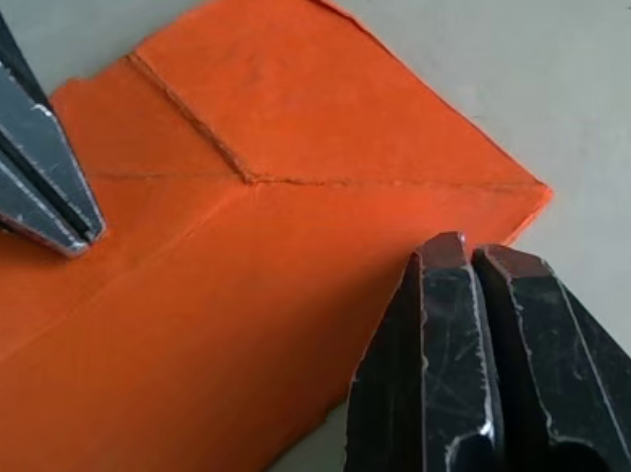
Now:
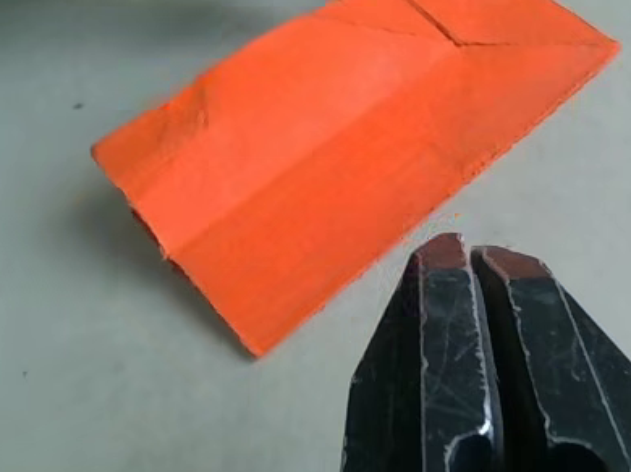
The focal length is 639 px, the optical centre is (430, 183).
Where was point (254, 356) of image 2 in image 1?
out of view
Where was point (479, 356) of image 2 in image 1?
on the gripper
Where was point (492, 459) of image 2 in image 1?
on the gripper
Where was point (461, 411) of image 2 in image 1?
on the gripper
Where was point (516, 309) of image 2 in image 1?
on the gripper
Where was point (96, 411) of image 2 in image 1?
out of view
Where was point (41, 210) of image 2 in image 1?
out of view
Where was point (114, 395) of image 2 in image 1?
out of view
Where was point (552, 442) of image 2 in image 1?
on the gripper
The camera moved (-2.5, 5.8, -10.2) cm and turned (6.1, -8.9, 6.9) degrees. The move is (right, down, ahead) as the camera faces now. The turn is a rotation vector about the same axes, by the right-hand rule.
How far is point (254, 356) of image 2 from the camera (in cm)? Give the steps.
Same point in image 1: out of view, so can't triangulate
Depth by eye ≈ 15.6 cm
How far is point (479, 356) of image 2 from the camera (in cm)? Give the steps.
Same point in image 1: it moves with the camera, so can't triangulate
Depth by eye ≈ 6.7 cm
